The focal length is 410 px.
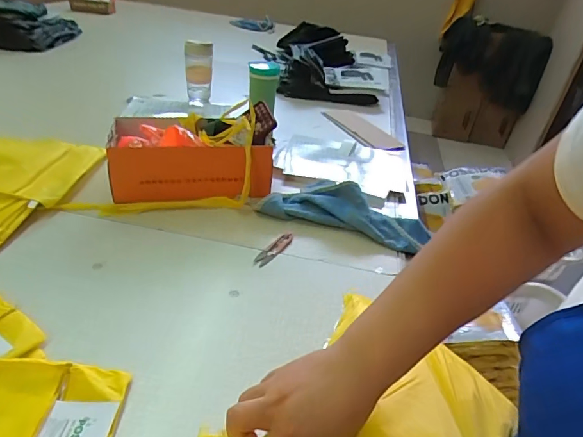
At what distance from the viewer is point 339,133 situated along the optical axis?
1.22 m

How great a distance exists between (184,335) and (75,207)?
371 millimetres

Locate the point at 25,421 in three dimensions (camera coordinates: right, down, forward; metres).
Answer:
(-0.275, 0.210, 0.426)

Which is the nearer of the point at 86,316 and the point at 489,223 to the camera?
the point at 489,223

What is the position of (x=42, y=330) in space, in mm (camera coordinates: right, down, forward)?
(-315, 142, 521)

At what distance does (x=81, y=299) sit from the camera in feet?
1.87

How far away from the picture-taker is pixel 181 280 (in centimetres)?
62.3

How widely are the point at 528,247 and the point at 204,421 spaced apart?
369 millimetres

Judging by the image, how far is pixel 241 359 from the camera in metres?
0.53

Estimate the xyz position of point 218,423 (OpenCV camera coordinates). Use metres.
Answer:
(-0.080, 0.224, 0.452)

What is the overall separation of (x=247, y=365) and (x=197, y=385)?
2.61 inches

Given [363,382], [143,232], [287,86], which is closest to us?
[363,382]

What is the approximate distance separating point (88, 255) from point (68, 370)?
212mm

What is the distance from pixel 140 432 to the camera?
17.13 inches

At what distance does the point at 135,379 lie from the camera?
0.48m

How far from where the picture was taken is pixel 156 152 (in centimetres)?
74.8

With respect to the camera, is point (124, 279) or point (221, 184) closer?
point (124, 279)

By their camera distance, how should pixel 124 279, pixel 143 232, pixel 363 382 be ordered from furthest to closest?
pixel 143 232 → pixel 124 279 → pixel 363 382

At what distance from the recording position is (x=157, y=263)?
652 millimetres

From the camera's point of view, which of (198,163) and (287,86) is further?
(287,86)

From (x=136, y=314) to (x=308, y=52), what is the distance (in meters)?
1.47

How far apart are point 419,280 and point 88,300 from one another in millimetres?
450

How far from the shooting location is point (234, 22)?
2569 mm
